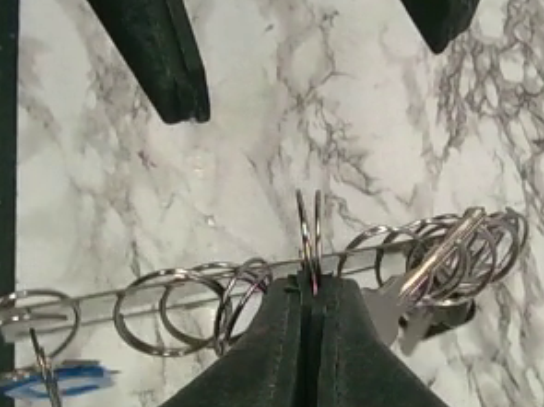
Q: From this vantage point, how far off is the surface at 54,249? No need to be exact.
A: 44 cm
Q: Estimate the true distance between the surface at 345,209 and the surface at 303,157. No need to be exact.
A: 5 cm
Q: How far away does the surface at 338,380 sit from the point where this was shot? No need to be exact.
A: 9 cm
